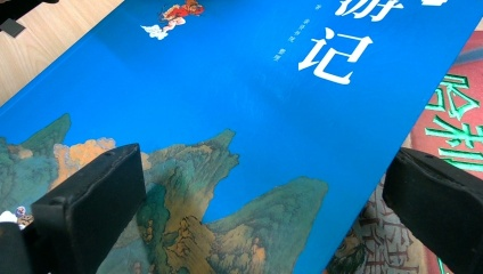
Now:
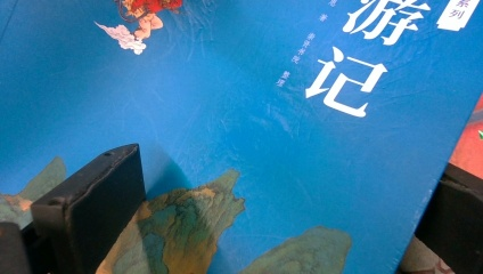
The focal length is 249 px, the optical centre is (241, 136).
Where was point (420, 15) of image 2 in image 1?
out of view
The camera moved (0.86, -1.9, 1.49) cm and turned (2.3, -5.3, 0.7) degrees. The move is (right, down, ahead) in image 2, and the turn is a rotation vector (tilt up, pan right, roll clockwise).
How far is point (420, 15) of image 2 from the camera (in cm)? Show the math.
Same point in image 1: out of view, so can't triangulate
Depth by eye ≈ 9.8 cm
